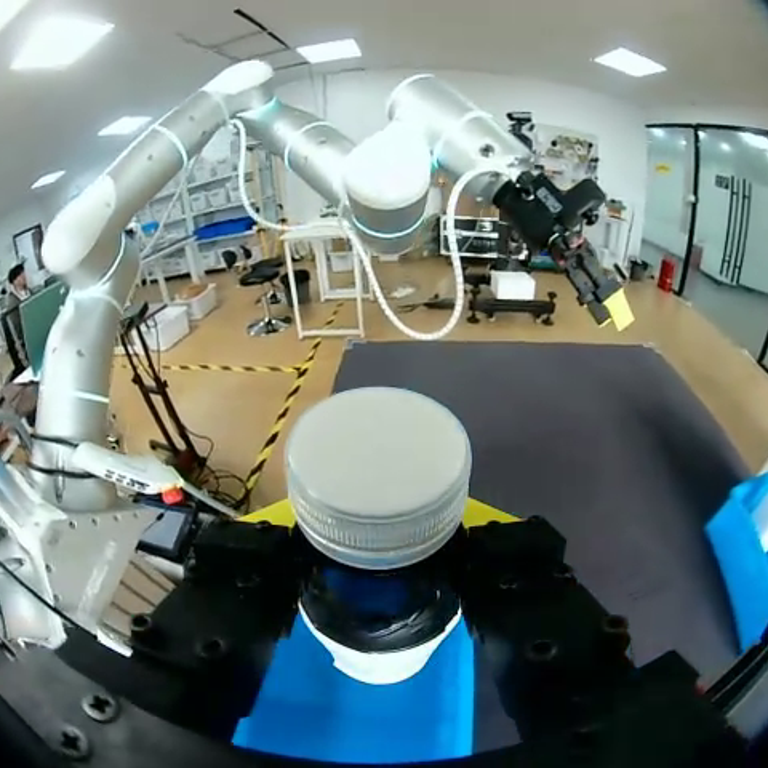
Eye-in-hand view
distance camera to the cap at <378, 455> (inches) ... 3
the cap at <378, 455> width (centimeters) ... 4
